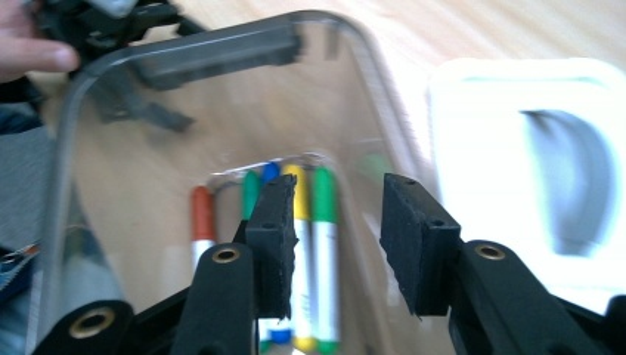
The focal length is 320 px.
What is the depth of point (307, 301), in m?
0.223
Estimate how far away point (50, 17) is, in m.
0.228
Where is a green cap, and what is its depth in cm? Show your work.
Position in the image: (325, 197)
Edge pixels: (324, 167), (324, 221)
Size in pixels = 221 - 167 = 54 px
Physical size: about 4.3 cm
Depth = focal length * physical size / size in pixels = 320 * 4.3 / 54 = 25.5 cm
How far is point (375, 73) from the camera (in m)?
0.158
